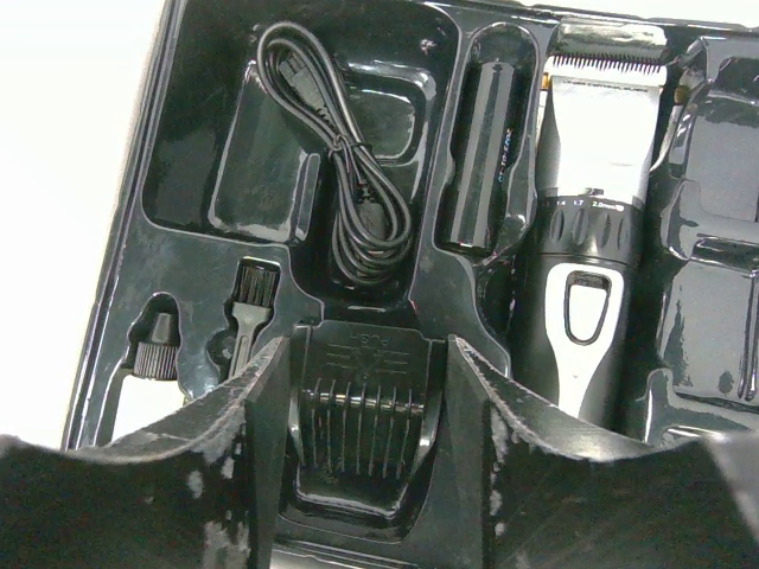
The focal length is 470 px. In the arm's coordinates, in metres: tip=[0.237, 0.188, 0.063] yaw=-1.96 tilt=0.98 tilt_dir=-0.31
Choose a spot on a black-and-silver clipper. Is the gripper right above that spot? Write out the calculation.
Black-and-silver clipper: pixel (601, 106)
Going straight down, the gripper lands at: (371, 350)
Offset right in the picture: about 0.079 m
Offset up in the picture: about 0.083 m
Picture right, in the arm's axes = (cos(yaw), sin(yaw)) = (cos(-1.96), sin(-1.96)) = (-0.379, -0.925)
Picture up, in the arm's axes = (-sin(yaw), cos(yaw)) = (0.925, -0.379)
Move = offset right * picture right + offset up * picture up = 0.079 * (-0.379, -0.925) + 0.083 * (0.925, -0.379) = (0.047, -0.105) m
New position = tip + move = (0.237, 0.188) + (0.047, -0.105) = (0.284, 0.083) m
Length of the move = sqrt(0.047^2 + (-0.105)^2) = 0.115 m
Lined up (within 0.02 m)? 0.115 >= 0.02, so no
